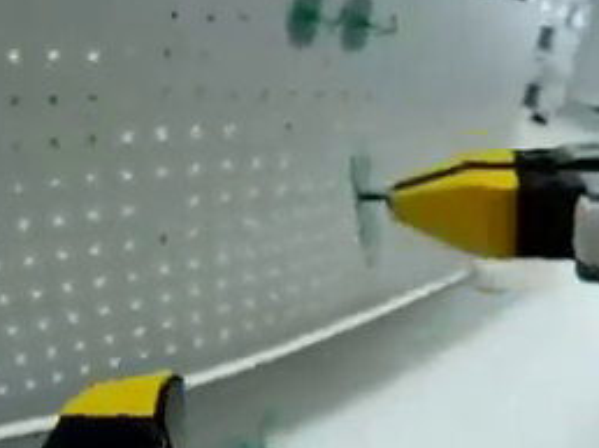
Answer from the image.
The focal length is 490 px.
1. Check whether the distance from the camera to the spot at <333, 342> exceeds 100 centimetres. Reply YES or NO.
NO.
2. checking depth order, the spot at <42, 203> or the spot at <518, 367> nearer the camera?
The spot at <42, 203> is in front.
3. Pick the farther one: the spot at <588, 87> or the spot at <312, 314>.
It would be the spot at <588, 87>.
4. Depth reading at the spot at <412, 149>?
Estimated at 47.1 centimetres.
